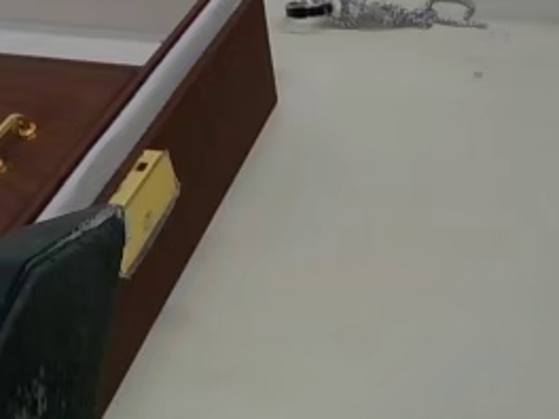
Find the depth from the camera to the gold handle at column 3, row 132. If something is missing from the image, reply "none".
21.5 cm
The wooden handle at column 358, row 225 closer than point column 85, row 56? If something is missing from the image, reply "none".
none
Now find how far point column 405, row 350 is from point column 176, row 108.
9.3 cm
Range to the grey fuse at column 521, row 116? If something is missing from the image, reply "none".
none
